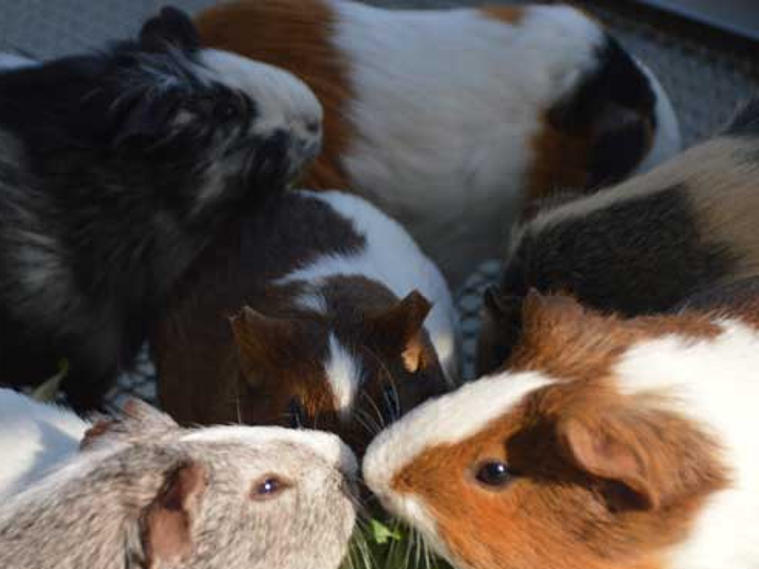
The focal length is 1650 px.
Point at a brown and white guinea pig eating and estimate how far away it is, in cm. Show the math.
Pixel: (307, 321)
Endpoints: (153, 346), (449, 303)
Apparent size = √((449 − 153)² + (346 − 303)²) = 299 px
Real size ≈ 10.9 cm
Distance = focal length × real size / apparent size = 1650 × 10.9 / 299 = 60.2 cm
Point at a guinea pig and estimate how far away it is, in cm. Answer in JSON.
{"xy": [33, 198], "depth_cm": 64.4}
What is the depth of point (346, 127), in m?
0.715
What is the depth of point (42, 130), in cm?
64.4
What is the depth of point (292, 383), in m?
0.542
